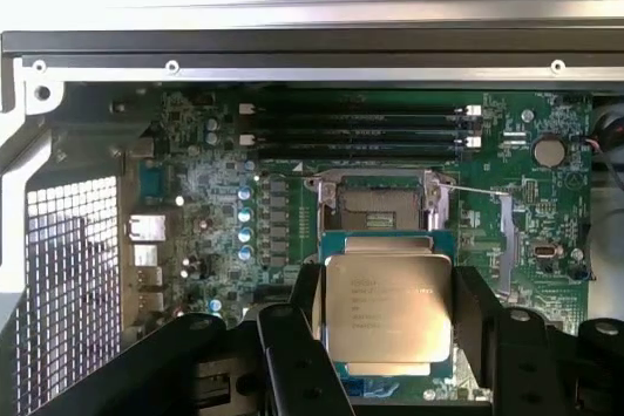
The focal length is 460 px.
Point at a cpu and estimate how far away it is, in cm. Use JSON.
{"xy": [387, 312], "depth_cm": 13.8}
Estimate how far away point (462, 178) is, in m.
0.31
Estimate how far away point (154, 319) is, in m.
0.31
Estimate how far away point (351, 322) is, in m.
0.14
